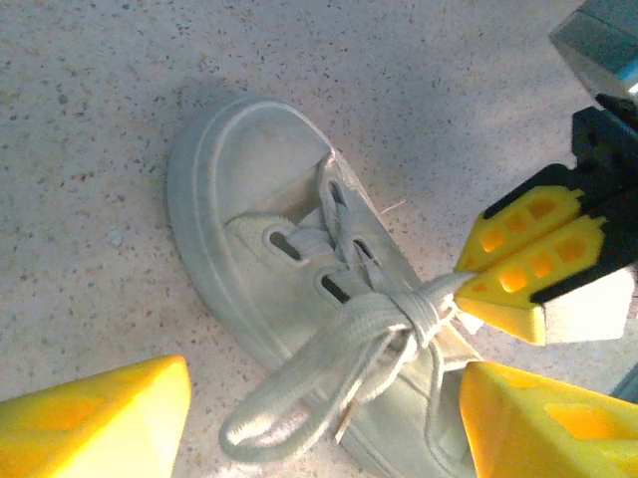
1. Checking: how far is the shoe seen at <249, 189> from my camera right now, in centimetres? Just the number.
17.4
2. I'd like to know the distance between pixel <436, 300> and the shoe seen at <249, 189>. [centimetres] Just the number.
9.4
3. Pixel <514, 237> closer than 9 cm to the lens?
no
